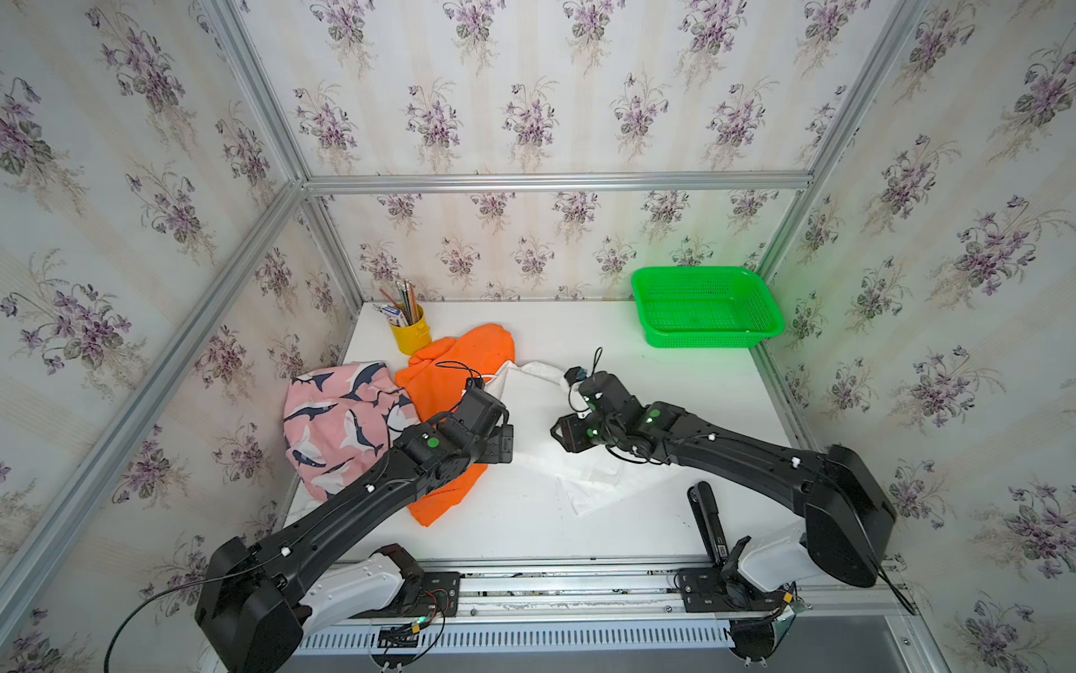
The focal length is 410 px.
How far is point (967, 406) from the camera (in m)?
0.664
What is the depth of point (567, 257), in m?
1.165
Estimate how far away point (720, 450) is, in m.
0.541
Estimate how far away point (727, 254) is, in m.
1.166
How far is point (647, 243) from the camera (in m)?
1.134
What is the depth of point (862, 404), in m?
0.869
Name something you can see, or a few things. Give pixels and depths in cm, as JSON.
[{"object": "green plastic basket", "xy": [680, 308], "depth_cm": 122.7}]
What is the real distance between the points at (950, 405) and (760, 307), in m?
0.501
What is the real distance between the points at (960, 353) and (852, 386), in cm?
23.7
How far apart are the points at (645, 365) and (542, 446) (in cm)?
38.4
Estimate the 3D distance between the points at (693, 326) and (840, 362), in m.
0.359
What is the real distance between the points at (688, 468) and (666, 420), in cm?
7.1
